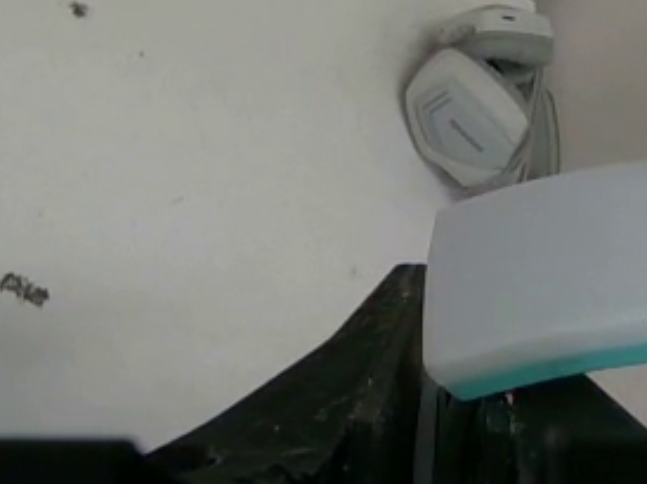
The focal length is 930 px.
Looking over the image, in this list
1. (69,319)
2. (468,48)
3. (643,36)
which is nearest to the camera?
(69,319)

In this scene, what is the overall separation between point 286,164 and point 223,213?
7.1 centimetres

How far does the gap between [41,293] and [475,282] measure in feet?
1.570

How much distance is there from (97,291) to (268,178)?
0.154 metres

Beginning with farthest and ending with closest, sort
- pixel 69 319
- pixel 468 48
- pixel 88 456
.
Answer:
1. pixel 468 48
2. pixel 69 319
3. pixel 88 456

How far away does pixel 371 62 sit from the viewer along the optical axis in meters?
0.765

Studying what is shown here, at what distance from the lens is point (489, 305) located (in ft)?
0.331

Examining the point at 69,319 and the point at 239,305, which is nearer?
the point at 69,319

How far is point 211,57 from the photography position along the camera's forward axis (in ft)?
2.125

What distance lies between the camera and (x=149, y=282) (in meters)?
0.601

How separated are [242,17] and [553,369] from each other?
0.605 metres

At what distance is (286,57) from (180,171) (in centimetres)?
13.3

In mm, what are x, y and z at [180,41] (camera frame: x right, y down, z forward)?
(-92, -132, 629)

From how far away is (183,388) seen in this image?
0.613m

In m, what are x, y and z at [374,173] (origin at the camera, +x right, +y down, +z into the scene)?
(0.043, -0.056, 0.757)

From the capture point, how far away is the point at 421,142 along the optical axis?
30.82 inches

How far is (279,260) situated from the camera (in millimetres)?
678

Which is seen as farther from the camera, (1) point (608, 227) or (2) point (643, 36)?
(2) point (643, 36)

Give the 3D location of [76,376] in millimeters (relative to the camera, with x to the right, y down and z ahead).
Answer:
(-136, 75, 564)

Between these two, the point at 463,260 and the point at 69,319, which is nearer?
the point at 463,260

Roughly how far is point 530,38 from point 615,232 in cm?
69.9

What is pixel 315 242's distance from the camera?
70.4cm

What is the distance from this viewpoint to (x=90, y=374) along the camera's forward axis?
569 mm
